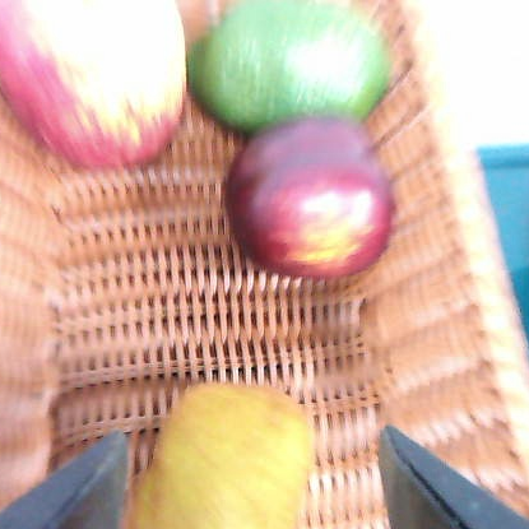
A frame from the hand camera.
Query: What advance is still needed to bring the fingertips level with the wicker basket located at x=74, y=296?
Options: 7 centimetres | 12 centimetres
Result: 12 centimetres
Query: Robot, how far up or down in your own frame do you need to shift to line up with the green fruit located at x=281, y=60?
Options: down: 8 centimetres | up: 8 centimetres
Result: up: 8 centimetres
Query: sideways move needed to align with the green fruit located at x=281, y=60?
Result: Right: 1 centimetre
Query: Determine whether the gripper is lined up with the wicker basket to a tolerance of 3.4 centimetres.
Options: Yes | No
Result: No
